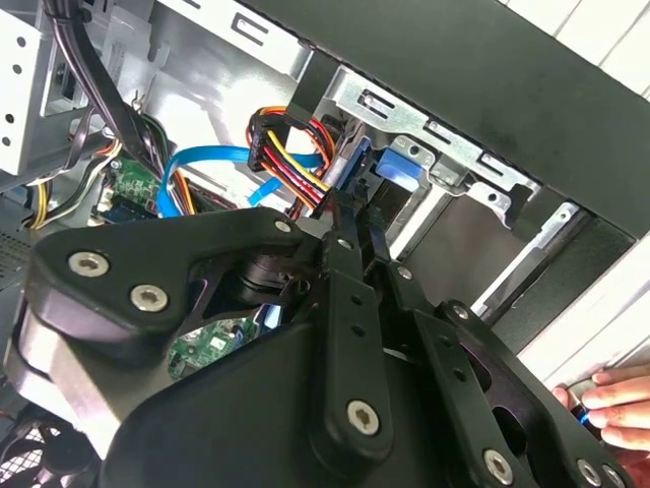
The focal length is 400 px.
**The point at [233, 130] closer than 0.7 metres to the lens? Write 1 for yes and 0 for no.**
1

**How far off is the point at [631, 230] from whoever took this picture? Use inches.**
5.5 inches

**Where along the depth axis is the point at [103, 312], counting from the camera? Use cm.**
6.6 centimetres

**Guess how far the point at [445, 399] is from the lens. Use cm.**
7.8 centimetres

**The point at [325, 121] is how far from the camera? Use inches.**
10.9 inches

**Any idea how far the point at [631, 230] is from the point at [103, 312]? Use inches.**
6.4 inches

